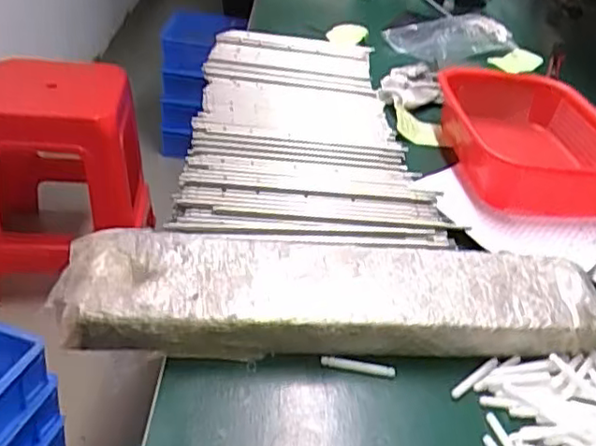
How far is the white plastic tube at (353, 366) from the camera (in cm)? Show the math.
Opposite edges: (320, 360), (395, 373)
True span ~ 6.1 cm
Span in the image = sqrt((395 - 320)**2 + (373 - 360)**2) = 76 px
Focal length ~ 640 px
Distance = focal length * true span / span in the image = 640 * 6.1 / 76 = 51.4 cm
